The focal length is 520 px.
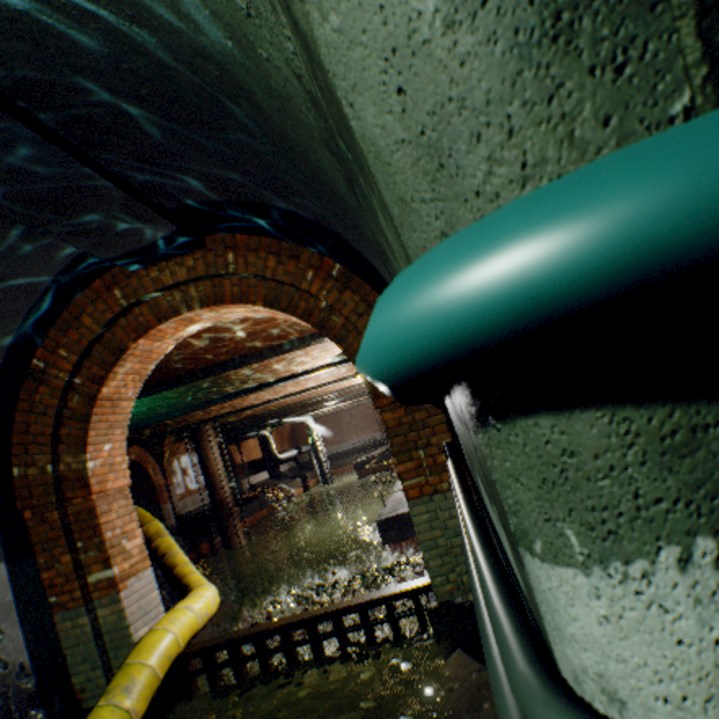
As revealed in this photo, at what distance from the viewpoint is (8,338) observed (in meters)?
5.38

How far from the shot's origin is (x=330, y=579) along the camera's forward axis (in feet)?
94.0

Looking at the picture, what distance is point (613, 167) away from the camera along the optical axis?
368mm

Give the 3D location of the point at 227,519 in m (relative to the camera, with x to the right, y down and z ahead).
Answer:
(-5.70, 7.15, 23.31)

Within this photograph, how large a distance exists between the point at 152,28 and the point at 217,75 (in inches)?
10.6

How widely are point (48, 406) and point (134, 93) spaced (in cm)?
387

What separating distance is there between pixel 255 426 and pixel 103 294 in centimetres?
2835

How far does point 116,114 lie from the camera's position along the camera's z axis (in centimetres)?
338

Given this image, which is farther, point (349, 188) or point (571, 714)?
point (349, 188)

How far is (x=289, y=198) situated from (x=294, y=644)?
4629 mm

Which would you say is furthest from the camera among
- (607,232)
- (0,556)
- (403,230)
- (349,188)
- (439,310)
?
(0,556)

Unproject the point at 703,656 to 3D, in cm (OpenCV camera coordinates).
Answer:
(32, 28, 43)

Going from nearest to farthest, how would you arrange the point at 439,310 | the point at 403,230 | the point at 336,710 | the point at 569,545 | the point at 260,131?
the point at 439,310, the point at 569,545, the point at 403,230, the point at 260,131, the point at 336,710

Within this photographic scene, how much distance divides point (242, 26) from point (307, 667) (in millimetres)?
5889

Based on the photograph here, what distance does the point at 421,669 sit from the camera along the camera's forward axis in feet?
15.5

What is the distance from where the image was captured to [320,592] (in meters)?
26.7

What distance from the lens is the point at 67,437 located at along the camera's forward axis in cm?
584

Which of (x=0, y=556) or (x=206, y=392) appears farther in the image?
(x=206, y=392)

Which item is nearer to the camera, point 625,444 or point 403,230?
point 625,444

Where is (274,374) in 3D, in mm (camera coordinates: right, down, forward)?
(-2372, 499, 15565)

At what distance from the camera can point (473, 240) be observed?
436 millimetres

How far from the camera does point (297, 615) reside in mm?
5690

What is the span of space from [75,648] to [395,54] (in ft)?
21.8
